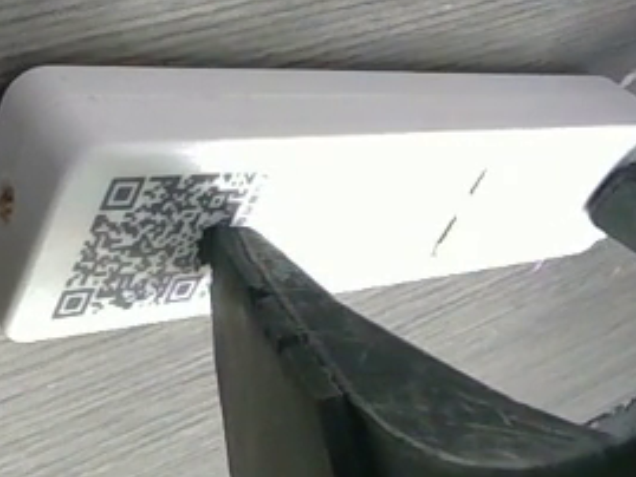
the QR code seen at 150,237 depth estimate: 14.0 centimeters.
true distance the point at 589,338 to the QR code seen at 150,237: 24.9 centimeters.
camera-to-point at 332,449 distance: 7.7 centimeters.
